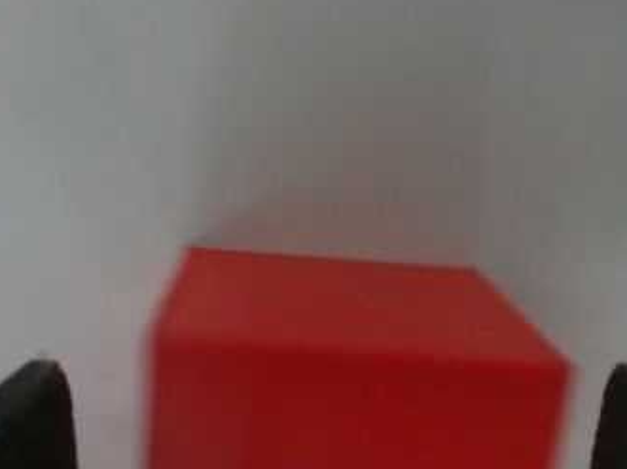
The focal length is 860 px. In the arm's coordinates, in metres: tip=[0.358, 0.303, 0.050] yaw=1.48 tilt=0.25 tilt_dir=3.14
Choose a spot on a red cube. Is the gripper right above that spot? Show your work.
Red cube: at (353, 399)
Going straight down, the gripper lands at: (330, 436)
Error right in the image ~ 0.003 m
Error up in the image ~ 0.005 m
Image right, in the arm's axes = (cos(yaw), sin(yaw)) = (cos(1.48), sin(1.48)) = (0.091, 0.996)
Image up, in the arm's axes = (-sin(yaw), cos(yaw)) = (-0.996, 0.091)
Move = error right * image right + error up * image up = 0.003 * (0.091, 0.996) + 0.005 * (-0.996, 0.091) = (-0.005, 0.003) m
New position = tip + move = (0.358, 0.303) + (-0.005, 0.003) = (0.353, 0.306) m
Distance to move = sqrt((-0.005)**2 + 0.003**2) = 0.006 m
Lined up (within 0.02 m)? 0.006 < 0.02, so yes
